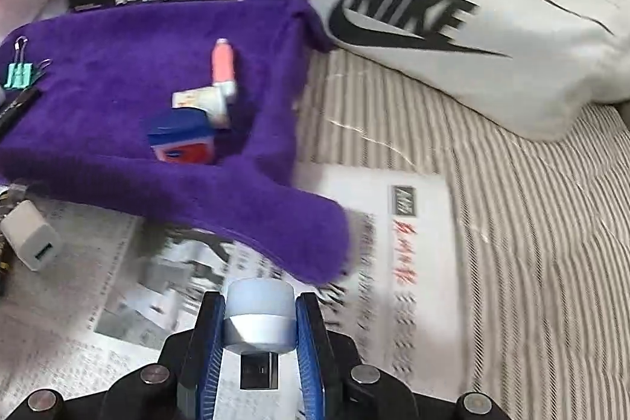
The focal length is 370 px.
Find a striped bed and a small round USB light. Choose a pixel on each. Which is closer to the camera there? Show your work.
Striped bed: at (554, 221), depth ≈ 18.8 cm
Small round USB light: at (259, 318), depth ≈ 10.6 cm
Comparison: 10.6 < 18.8
Closer: small round USB light
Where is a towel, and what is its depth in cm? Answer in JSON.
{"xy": [132, 137], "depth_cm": 24.5}
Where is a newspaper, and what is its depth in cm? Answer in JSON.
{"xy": [108, 282], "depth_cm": 18.5}
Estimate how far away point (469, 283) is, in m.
0.171
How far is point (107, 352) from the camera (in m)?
0.161
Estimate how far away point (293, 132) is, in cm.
20.9
